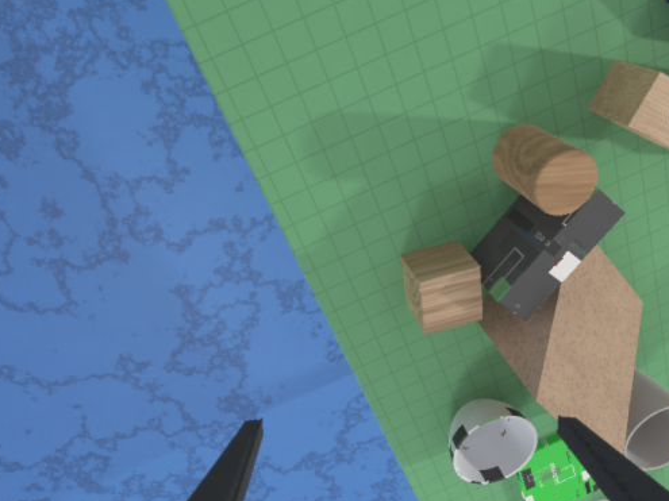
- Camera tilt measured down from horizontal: 62 degrees
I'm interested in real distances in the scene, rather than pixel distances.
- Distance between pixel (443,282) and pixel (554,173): 12.9 cm
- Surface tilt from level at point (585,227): 0 degrees
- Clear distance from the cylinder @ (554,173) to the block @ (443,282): 7.0 cm
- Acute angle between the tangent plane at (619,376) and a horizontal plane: 46 degrees
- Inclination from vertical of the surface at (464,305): 90 degrees
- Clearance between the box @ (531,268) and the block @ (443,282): 0.4 cm
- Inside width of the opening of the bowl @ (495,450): 9.0 cm
